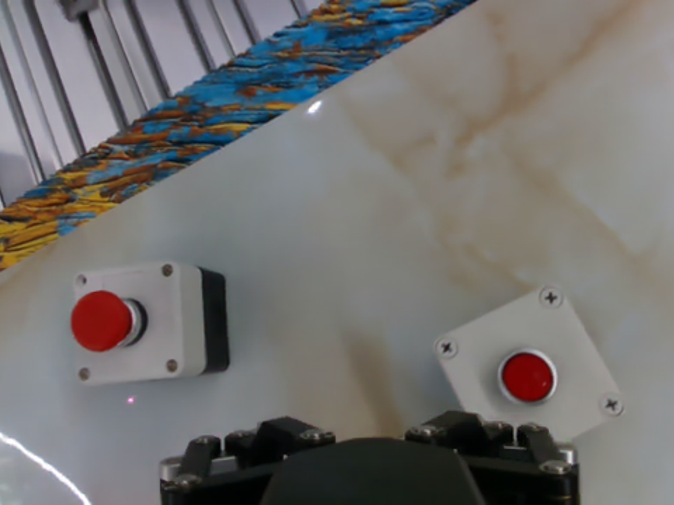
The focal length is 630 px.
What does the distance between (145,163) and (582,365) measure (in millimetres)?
345

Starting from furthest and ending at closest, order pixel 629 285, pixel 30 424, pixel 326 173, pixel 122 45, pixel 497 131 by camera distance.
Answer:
1. pixel 122 45
2. pixel 30 424
3. pixel 326 173
4. pixel 497 131
5. pixel 629 285

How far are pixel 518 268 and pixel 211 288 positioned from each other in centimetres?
20.7

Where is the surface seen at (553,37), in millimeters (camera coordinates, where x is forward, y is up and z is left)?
(424, 146, -147)

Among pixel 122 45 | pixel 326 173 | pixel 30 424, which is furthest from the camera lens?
pixel 122 45

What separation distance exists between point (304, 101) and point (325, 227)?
0.096 metres

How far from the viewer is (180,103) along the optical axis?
1.612 feet

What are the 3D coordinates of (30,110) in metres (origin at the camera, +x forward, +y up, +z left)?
(0.529, 0.114, 0.246)

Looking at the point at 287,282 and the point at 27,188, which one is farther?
the point at 27,188

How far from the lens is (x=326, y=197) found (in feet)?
1.478

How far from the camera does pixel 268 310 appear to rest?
1.475ft

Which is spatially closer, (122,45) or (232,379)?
(232,379)

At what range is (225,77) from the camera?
19.08 inches

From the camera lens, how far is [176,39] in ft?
1.648

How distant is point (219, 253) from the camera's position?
465 millimetres

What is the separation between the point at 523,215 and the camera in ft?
1.356

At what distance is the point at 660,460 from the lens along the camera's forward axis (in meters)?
0.372

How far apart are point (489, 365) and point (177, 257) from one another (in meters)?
0.252

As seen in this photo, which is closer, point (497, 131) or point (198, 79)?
point (497, 131)

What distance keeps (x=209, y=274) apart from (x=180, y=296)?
0.047 metres

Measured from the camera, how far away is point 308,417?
0.431m

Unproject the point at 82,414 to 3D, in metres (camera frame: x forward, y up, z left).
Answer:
(0.473, -0.118, 0.185)

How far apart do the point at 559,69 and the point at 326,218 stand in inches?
7.37
